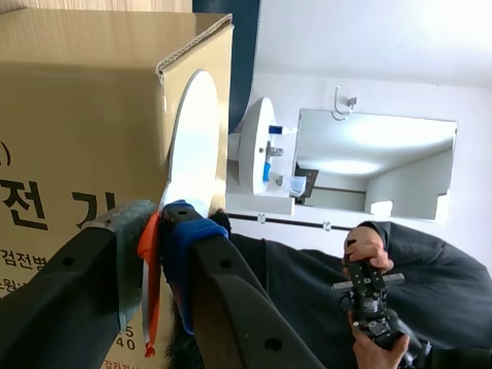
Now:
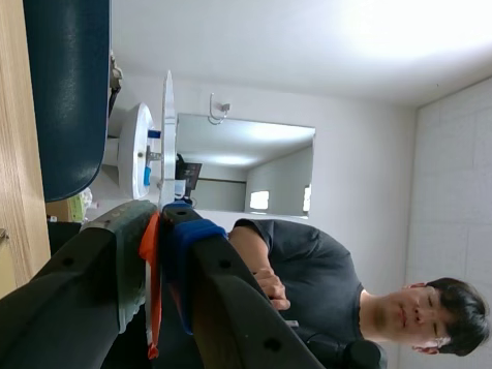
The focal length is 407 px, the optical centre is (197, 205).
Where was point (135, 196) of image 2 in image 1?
[254, 192]
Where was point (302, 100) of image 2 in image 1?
[441, 92]
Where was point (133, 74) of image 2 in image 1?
[257, 71]
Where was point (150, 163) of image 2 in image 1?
[270, 159]
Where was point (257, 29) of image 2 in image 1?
[394, 11]
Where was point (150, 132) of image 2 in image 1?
[271, 128]
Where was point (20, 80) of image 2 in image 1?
[186, 3]
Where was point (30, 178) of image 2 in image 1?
hidden
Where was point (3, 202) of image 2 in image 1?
hidden
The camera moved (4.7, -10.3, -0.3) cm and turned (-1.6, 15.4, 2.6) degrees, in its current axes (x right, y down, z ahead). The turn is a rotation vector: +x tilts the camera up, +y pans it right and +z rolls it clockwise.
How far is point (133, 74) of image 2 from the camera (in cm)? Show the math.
In image 1: (257, 71)
Lens distortion: small
Without the rotation = (257, 71) rotated by (1.6, -15.4, -2.6) degrees = (141, 58)
Shift in y = 58 - 74 = -16 px
Pixels from centre = 58 - 205 = -147 px
Depth = (focal length * move down - pixels from centre * move ahead) / shift = (407 * (-10.3) - (-147) * (-0.3)) / (-16) = (-4192.1 - 44.1) / (-16) = -4236.2 / (-16) = 264.8 cm
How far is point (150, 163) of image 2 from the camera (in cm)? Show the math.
In image 1: (270, 159)
Lens distortion: small
Without the rotation = (270, 159) rotated by (1.6, -15.4, -2.6) degrees = (157, 147)
Shift in y = 147 - 163 = -16 px
Pixels from centre = 147 - 205 = -58 px
Depth = (focal length * move down - pixels from centre * move ahead) / shift = (407 * (-10.3) - (-58) * (-0.3)) / (-16) = (-4192.1 - 17.4) / (-16) = -4209.5 / (-16) = 263.1 cm
